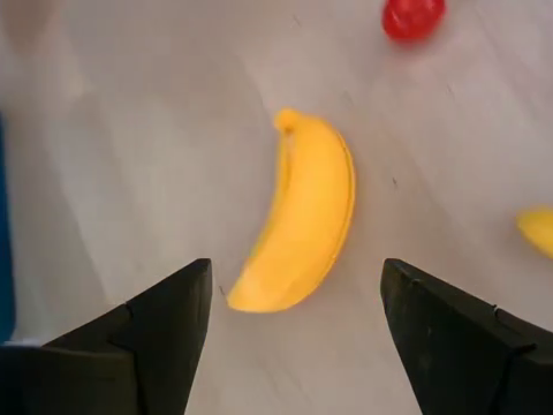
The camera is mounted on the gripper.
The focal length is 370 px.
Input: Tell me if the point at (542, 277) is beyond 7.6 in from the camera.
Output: Nope.
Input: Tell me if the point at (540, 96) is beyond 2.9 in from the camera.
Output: Yep.
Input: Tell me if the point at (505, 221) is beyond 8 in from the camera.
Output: Nope.
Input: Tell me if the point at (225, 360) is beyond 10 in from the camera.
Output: Nope.
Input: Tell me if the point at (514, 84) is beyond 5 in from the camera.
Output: Yep.
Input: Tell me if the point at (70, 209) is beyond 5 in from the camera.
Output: Yep.
